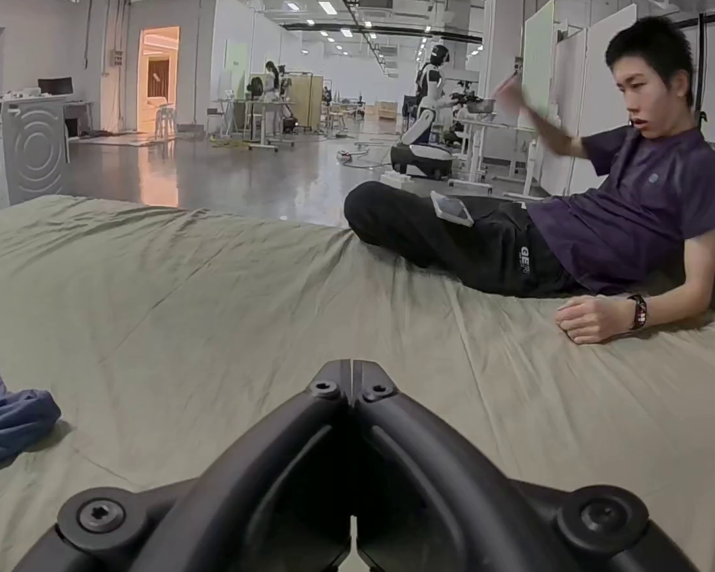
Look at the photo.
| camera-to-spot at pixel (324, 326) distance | 554 millimetres |
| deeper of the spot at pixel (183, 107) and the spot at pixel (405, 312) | the spot at pixel (183, 107) |
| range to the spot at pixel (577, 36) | 2521 millimetres |
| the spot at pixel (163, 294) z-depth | 572 millimetres |
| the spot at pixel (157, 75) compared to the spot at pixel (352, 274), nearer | the spot at pixel (352, 274) |
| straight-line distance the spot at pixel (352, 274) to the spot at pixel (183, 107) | 6665 millimetres |
